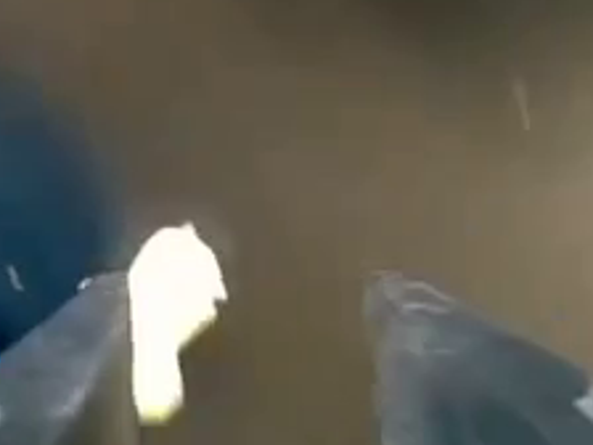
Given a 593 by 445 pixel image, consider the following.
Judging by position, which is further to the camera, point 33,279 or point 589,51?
point 33,279

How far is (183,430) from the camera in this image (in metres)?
0.208

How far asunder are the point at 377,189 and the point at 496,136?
0.025 metres

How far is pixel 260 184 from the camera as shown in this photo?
178 millimetres

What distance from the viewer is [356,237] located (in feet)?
0.588

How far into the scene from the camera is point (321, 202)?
0.582ft

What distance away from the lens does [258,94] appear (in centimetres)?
17.0

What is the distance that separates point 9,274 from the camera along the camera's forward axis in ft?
0.648

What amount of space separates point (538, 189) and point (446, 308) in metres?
0.081

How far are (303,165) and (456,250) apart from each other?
0.035 metres

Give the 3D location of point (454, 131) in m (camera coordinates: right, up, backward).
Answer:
(0.029, 0.017, -0.167)

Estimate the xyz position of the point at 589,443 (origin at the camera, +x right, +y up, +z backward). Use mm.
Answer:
(21, -16, -69)

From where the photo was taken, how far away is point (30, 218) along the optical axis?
190 mm

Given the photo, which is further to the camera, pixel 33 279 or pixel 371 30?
pixel 33 279

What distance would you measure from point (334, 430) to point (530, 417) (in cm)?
13.2

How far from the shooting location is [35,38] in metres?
0.172

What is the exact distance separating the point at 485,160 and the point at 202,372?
80mm

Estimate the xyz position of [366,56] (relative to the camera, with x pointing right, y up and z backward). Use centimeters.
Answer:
(1.3, 3.1, -16.4)

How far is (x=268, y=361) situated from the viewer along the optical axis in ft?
0.642

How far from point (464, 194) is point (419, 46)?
0.031m
